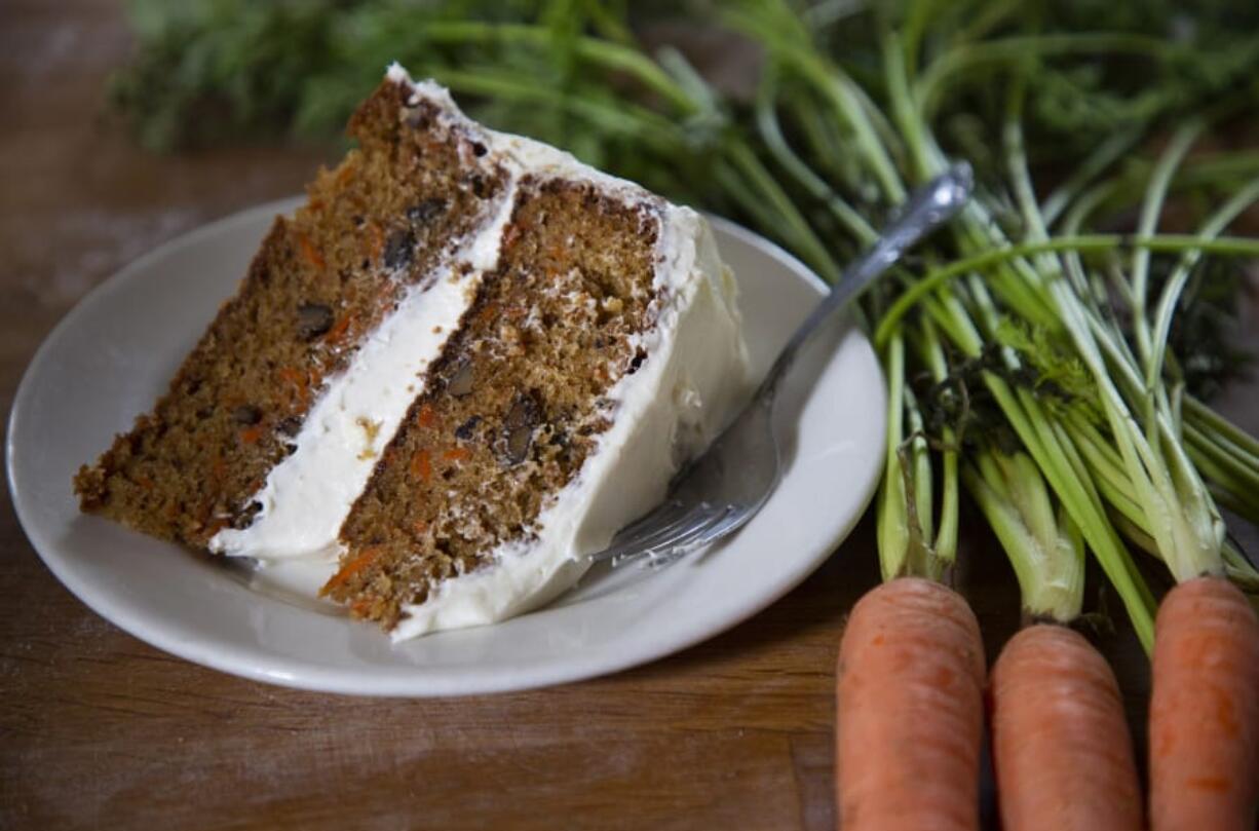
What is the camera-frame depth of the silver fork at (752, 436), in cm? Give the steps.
Edge pixels: (971, 169), (627, 562)
Physical size parallel to the image plane ≈ 11.0 cm
Apparent size = sqrt((971 - 627)^2 + (562 - 169)^2) = 522 px
Focal length ≈ 2310 px
Depth = focal length * physical size / apparent size = 2310 * 11.0 / 522 = 48.7 cm
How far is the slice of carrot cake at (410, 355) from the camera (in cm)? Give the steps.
Edge pixels: (77, 499), (730, 271)
Physical size parallel to the image plane ≈ 14.4 cm
Apparent size = sqrt((730 - 77)^2 + (499 - 271)^2) = 692 px
Depth = focal length * physical size / apparent size = 2310 * 14.4 / 692 = 48.1 cm
